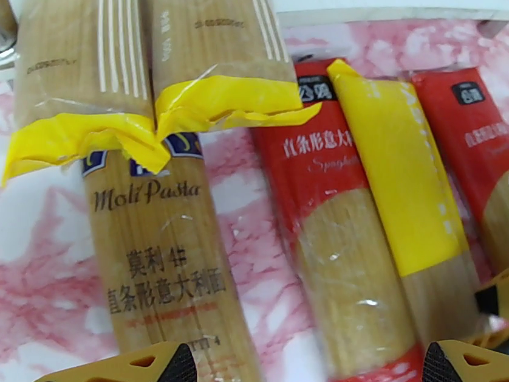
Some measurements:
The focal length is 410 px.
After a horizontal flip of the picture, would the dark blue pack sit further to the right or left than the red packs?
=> right
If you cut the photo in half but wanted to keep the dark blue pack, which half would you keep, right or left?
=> left
